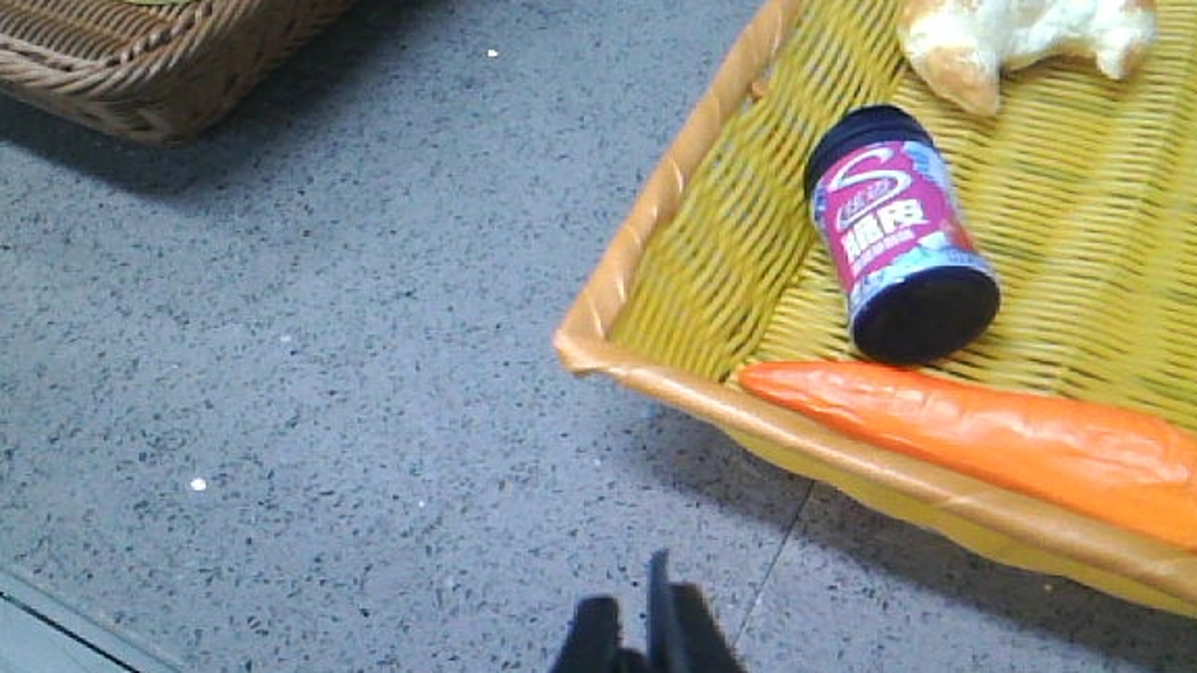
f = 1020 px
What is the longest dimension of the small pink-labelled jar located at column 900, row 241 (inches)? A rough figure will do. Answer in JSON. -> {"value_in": 3}
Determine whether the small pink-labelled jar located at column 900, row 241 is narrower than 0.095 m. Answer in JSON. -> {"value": true}
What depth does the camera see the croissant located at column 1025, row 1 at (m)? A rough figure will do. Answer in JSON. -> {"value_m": 0.41}
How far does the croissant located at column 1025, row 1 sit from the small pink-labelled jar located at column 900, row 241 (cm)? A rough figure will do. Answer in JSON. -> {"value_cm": 16}
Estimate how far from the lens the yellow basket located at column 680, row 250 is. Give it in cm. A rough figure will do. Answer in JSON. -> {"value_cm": 32}
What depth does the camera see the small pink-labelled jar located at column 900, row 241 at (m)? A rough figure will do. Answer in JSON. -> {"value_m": 0.32}
